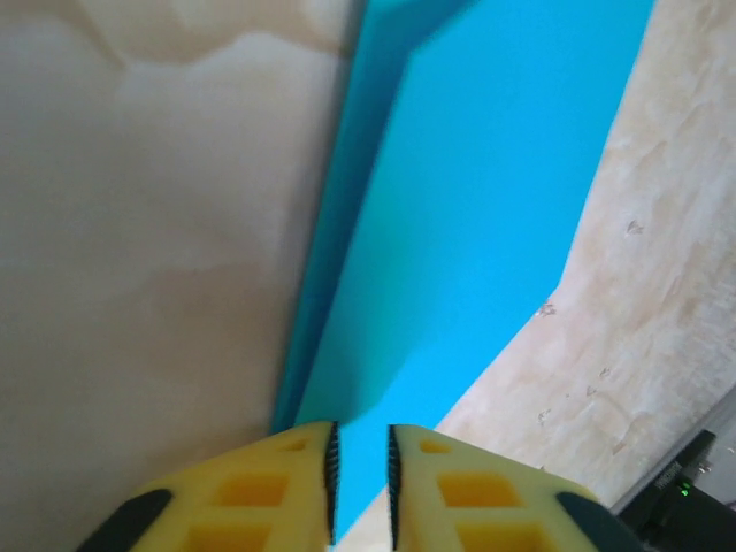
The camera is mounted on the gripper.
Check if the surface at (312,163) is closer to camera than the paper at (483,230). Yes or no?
Yes

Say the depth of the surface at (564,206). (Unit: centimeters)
Somewhere near 12.5 cm.

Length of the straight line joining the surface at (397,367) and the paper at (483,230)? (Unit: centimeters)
About 3.8 cm apart.

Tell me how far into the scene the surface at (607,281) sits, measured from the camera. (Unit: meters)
Estimated at 0.167 m.

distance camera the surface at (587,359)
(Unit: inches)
7.2 in or so.

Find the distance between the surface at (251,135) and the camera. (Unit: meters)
Estimated at 0.068 m.

